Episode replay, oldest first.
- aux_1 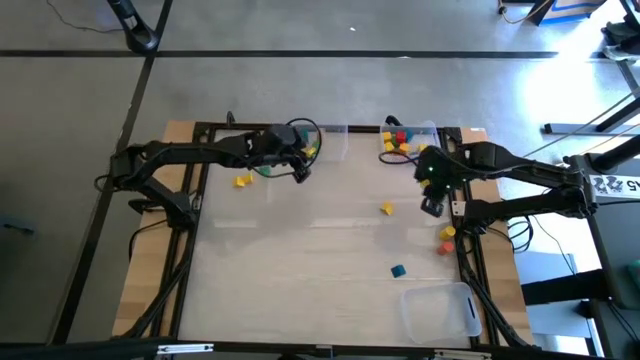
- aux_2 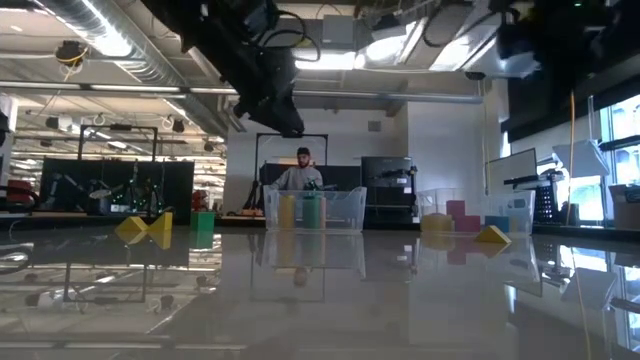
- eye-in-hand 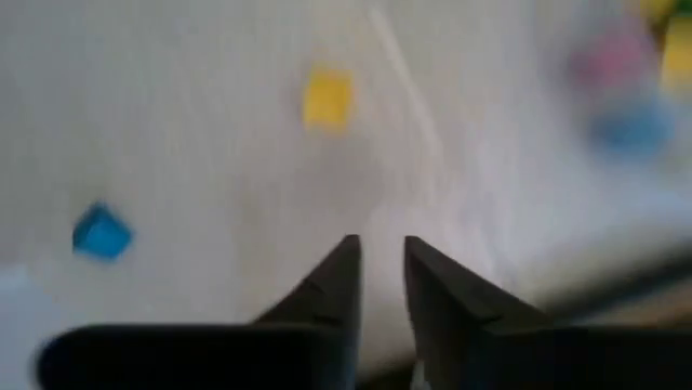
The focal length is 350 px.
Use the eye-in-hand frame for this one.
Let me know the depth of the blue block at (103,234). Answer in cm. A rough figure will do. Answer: 26
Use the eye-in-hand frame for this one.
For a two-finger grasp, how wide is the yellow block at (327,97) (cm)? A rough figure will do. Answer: 3
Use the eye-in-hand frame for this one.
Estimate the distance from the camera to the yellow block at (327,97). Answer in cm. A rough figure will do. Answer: 25
